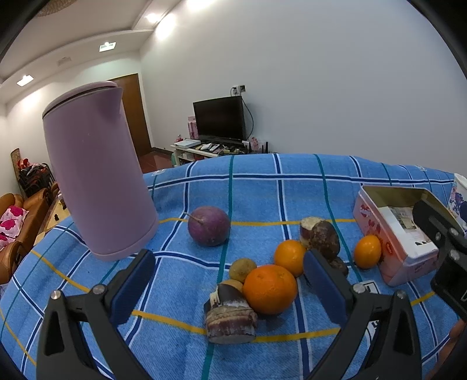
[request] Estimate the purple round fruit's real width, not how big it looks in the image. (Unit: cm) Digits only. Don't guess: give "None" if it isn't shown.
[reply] 5.1
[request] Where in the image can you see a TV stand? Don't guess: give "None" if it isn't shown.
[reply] (200,152)
